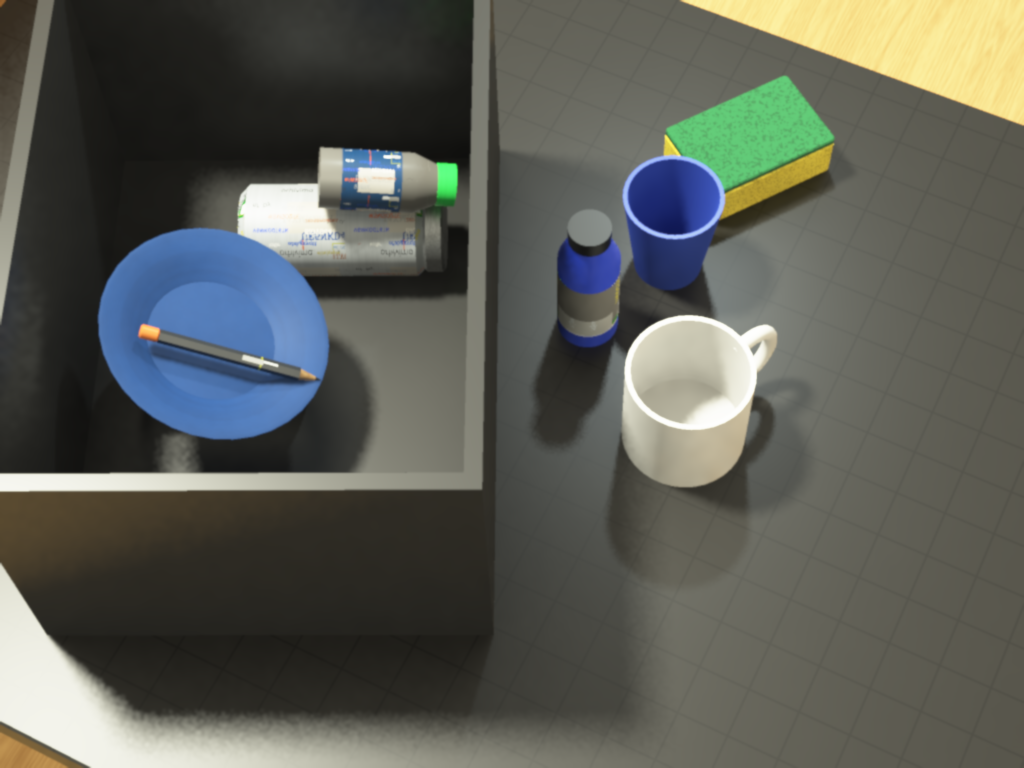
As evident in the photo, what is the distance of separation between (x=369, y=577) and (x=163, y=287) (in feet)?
0.84

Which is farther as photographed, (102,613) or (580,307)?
(580,307)

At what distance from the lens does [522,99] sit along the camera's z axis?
4.792 feet

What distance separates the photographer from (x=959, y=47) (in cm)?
256.0

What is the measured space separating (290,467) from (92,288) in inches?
7.69

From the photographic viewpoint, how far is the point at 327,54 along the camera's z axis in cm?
132.3

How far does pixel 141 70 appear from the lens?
52.76 inches

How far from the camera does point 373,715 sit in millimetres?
1215

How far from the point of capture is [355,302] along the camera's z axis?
1368 millimetres

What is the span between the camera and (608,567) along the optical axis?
49.73 inches

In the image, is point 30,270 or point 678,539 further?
point 678,539

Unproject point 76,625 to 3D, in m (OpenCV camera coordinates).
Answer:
(-0.288, 0.160, 1.232)

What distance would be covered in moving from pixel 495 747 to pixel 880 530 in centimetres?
30.3

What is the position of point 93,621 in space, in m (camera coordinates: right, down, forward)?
(-0.276, 0.156, 1.226)

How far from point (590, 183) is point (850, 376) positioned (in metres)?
0.25

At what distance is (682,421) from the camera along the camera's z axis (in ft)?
4.31

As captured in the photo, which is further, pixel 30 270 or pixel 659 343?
pixel 659 343
